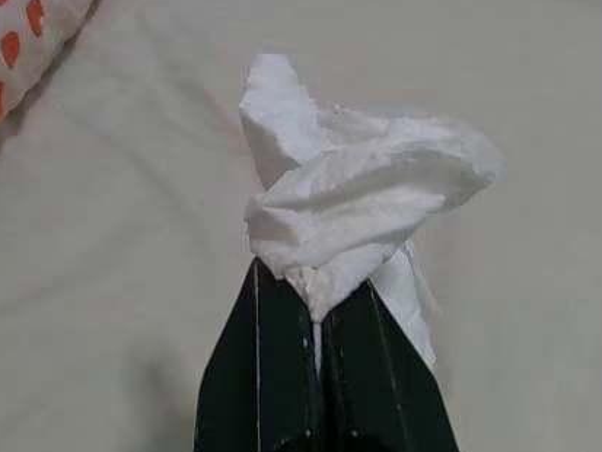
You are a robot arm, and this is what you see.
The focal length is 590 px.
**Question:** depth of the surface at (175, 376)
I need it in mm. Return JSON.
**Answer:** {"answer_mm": 258}

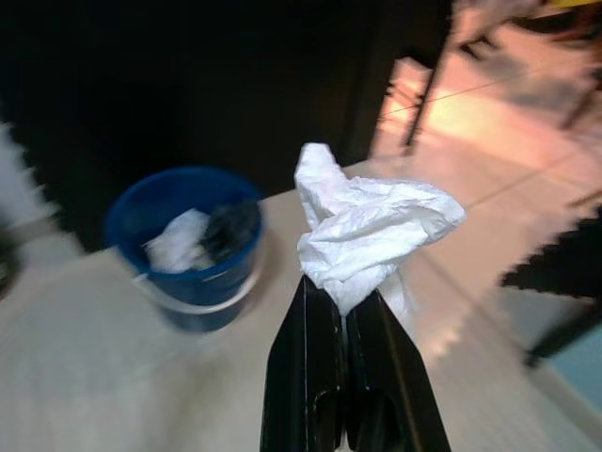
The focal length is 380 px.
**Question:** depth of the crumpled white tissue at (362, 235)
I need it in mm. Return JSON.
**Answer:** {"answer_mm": 88}

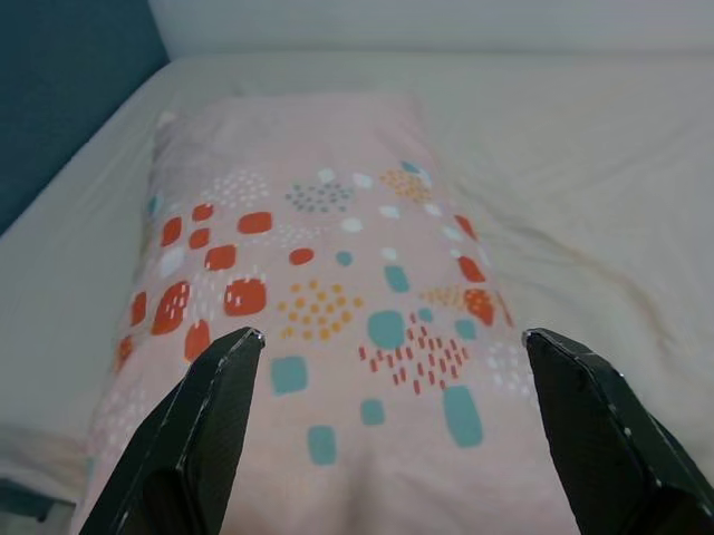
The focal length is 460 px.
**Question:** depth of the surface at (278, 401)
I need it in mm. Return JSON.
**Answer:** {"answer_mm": 293}

